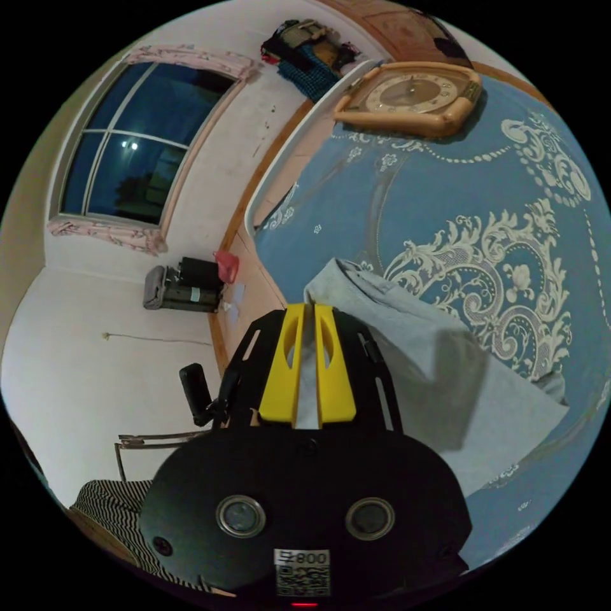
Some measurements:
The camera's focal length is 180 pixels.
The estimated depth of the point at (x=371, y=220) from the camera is 0.4 m.
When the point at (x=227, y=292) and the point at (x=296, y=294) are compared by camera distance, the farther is the point at (x=227, y=292).
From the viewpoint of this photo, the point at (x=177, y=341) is 2.5 m away.
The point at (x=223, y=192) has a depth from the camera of 2.5 m.
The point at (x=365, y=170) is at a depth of 0.4 m.
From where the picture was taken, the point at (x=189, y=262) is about 2.7 m away.
